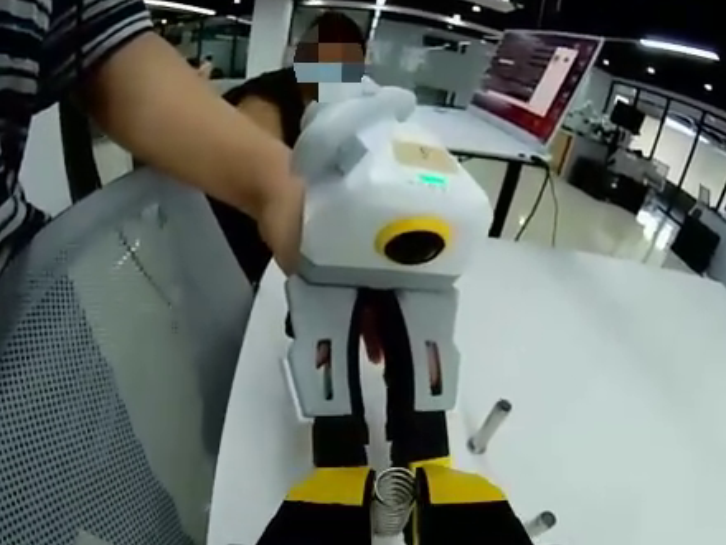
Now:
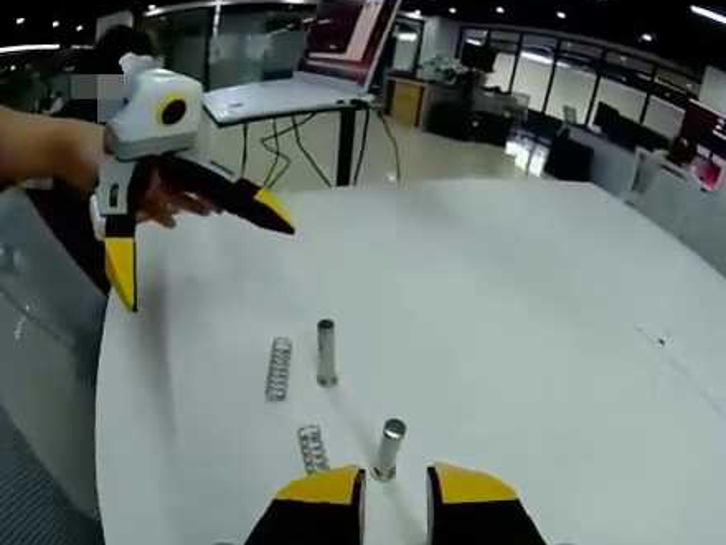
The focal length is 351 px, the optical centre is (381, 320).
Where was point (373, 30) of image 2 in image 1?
[561, 88]
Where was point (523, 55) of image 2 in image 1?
[668, 122]
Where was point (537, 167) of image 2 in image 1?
[662, 242]
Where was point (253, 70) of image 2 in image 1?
[405, 80]
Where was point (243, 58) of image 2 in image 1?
[397, 67]
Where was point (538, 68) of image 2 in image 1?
[680, 139]
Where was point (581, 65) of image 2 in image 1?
[721, 143]
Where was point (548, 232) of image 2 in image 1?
[679, 333]
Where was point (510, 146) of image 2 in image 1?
[642, 214]
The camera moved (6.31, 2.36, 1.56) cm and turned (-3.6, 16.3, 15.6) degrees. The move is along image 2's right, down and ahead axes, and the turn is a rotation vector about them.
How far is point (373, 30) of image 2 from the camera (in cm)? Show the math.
Same point in image 1: (561, 88)
Lens distortion: too large to triangulate
Depth ≈ 43.3 cm
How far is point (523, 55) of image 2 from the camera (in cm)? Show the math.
Same point in image 1: (668, 122)
Lens distortion: too large to triangulate
Depth ≈ 385.0 cm
